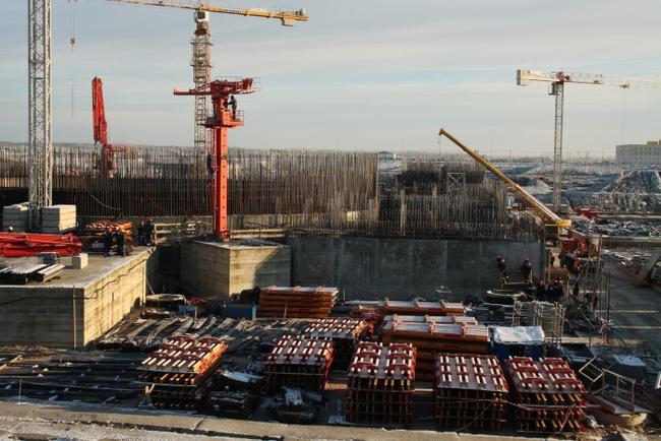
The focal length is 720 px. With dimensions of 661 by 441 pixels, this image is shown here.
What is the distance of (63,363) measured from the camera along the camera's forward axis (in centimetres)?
1827

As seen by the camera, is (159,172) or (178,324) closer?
(178,324)

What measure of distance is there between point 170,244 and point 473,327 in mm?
15978

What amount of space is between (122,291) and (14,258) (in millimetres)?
3662

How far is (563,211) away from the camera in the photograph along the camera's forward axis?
58625 mm

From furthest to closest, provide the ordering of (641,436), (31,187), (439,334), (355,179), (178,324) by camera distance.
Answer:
(355,179) → (31,187) → (178,324) → (439,334) → (641,436)

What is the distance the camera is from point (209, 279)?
94.6ft

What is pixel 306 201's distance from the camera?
33688 mm

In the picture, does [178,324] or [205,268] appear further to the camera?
[205,268]

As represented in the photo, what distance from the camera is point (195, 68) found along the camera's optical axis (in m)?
50.3

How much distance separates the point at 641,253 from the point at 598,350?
2540 centimetres

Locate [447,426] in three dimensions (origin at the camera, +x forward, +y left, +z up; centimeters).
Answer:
(1443, -236, -413)

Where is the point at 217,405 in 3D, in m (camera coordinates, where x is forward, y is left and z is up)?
(14.84, 2.34, -3.83)

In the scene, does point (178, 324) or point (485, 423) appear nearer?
point (485, 423)

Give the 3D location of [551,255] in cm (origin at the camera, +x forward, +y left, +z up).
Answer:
(3216, -989, -157)

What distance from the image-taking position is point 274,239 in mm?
30953

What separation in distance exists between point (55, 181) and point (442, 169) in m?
22.4

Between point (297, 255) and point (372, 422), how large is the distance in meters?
15.7

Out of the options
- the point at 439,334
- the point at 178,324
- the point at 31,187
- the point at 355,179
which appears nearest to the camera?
the point at 439,334

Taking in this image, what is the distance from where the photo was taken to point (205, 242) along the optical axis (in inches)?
1164

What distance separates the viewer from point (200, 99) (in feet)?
171

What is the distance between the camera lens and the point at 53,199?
32.2 metres

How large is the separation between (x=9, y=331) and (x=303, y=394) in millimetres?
9740
